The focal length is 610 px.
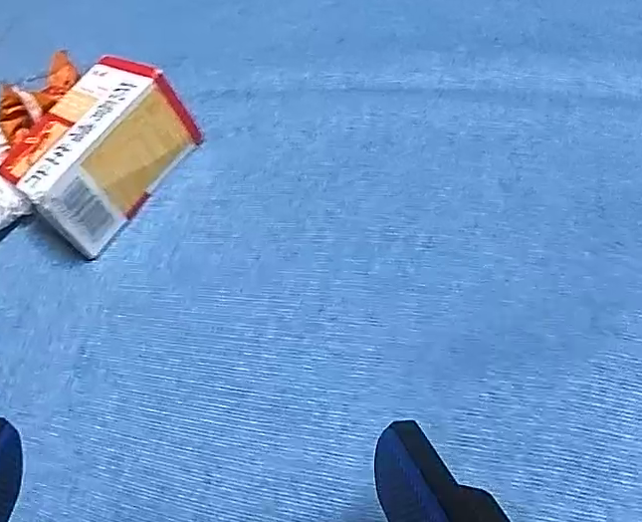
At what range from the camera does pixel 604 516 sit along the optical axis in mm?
156

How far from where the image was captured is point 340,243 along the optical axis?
0.24 meters

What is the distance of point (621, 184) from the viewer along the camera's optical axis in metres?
0.21

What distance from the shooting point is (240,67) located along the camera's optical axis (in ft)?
1.04

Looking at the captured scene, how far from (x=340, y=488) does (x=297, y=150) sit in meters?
0.15

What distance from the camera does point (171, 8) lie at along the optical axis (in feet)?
1.24

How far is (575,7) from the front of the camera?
27.3cm

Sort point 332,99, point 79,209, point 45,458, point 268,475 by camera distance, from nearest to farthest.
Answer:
point 268,475, point 45,458, point 79,209, point 332,99

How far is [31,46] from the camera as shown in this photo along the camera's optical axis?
41.6 cm

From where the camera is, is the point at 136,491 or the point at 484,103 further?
the point at 484,103

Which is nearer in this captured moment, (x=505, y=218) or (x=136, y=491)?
(x=136, y=491)

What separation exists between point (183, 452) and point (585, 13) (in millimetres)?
271

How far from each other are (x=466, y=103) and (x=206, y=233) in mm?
127

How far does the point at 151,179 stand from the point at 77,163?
42 mm

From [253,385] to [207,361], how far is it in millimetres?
22

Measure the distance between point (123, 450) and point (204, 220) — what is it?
0.342 feet

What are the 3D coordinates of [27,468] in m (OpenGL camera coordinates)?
(-0.115, -0.085, -0.215)

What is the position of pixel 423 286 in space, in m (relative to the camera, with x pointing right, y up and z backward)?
(0.037, -0.009, -0.216)

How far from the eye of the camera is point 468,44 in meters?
0.28

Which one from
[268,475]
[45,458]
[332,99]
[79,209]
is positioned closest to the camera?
[268,475]

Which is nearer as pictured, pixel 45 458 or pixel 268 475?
pixel 268 475

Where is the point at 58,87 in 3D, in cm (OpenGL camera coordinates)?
(-14.1, 9.7, -30.3)

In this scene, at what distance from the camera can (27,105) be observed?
0.917 ft
